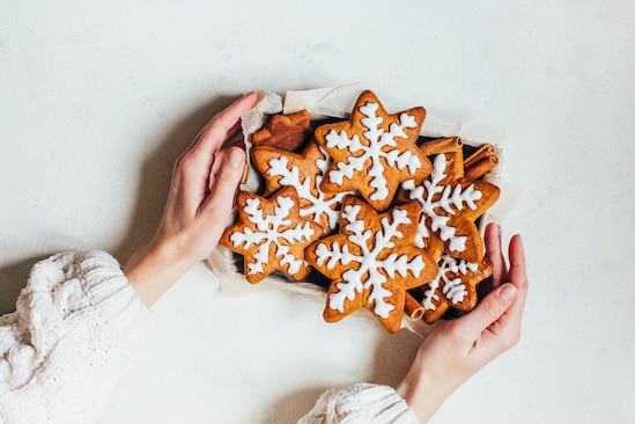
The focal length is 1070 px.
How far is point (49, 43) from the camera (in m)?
0.90
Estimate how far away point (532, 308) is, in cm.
91.7
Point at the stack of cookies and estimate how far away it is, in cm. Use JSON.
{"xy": [367, 213], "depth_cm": 83.0}
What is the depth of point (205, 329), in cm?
91.6
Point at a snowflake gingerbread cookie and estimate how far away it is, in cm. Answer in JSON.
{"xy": [371, 262], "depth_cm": 82.5}
